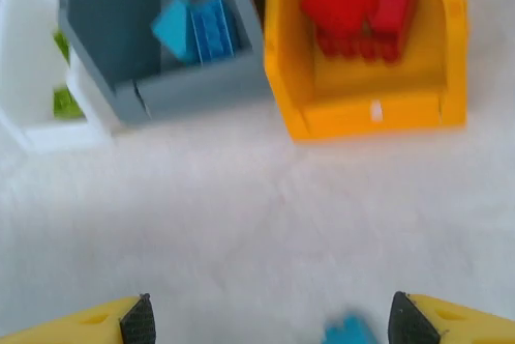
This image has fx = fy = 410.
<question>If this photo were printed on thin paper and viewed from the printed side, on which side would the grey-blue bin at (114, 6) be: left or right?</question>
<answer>Left</answer>
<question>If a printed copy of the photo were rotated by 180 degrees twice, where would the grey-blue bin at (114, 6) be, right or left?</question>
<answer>Left</answer>
